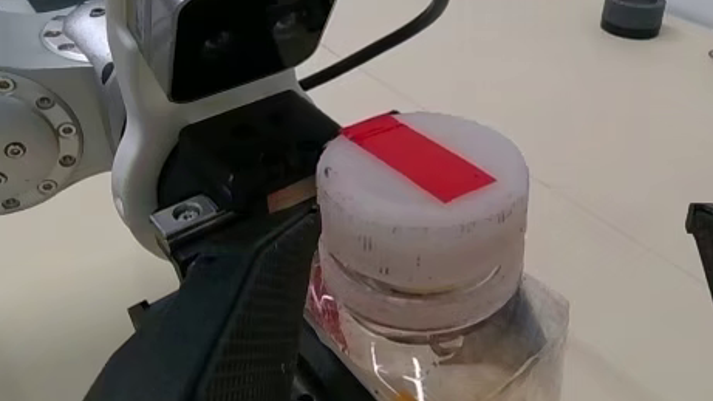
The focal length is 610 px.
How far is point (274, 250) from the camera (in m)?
0.082
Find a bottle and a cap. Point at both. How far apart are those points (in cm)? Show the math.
Bottle: pixel (423, 298), depth ≈ 11.2 cm
Cap: pixel (415, 262), depth ≈ 10.7 cm
Difference across the image ≈ 0.7 cm
Depth difference = 11.2 − 10.7 = 0.5 cm
Total distance = √(difference across the image² + depth difference²) = √(0.7² + 0.5²) = 0.9 cm
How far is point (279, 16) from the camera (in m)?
0.147
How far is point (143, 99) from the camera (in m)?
0.162
